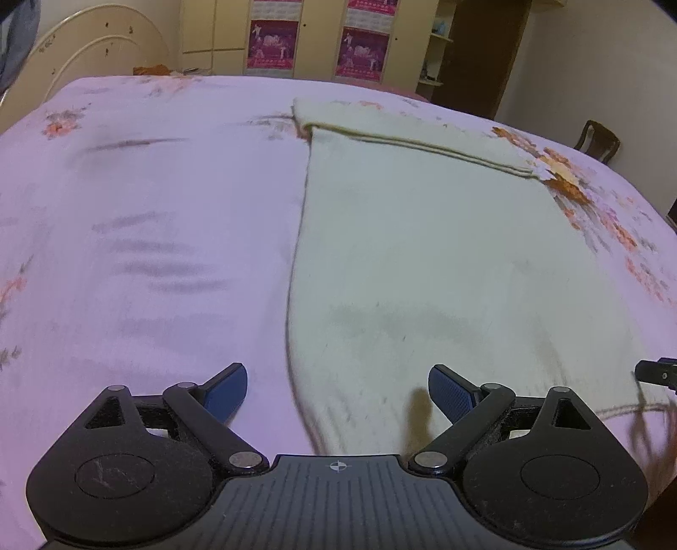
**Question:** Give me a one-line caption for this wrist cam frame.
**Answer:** A gripper hovers over a pale cloth spread on a floral bedsheet in a bedroom.

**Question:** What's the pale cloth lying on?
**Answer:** It's lying on the lilac-pink floral sheet covering the bed.

**Question:** Which of the pink floral bedsheet near (x=148, y=191) or the spot at (x=179, y=52) is the shorter distance from the camera?
**Answer:** pink floral bedsheet near (x=148, y=191)

**Question:** From where this photo was taken, how far away is the spot at (x=169, y=199)? Report lengths in m.
**Answer:** 0.247

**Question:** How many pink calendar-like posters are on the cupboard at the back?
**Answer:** Two

**Question:** Which is further into the scene, the spot at (x=283, y=207) or the spot at (x=265, y=40)?
**Answer:** spot at (x=265, y=40)

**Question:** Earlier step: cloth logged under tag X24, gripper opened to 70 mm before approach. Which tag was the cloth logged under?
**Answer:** X24

